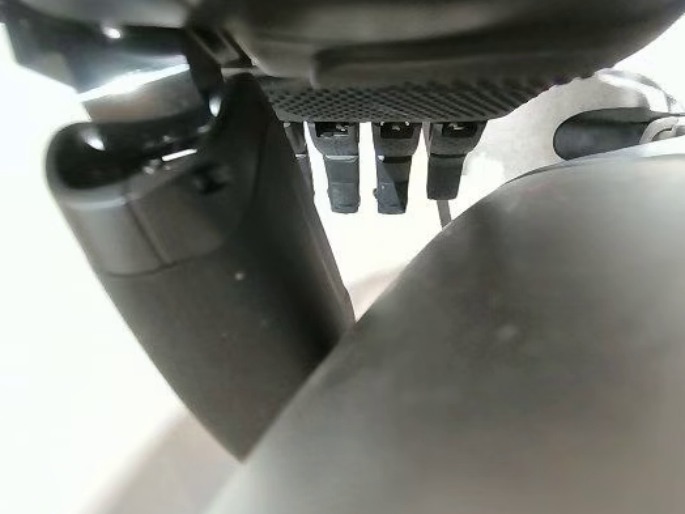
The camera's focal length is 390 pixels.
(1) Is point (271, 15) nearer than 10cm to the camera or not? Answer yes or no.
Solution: yes
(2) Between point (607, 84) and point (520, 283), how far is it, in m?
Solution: 0.657m
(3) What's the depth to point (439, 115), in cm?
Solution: 8.3cm
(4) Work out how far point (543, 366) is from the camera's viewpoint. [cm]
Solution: 6.0cm
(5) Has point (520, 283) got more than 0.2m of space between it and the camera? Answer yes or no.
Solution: no
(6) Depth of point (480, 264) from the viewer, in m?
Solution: 0.088m
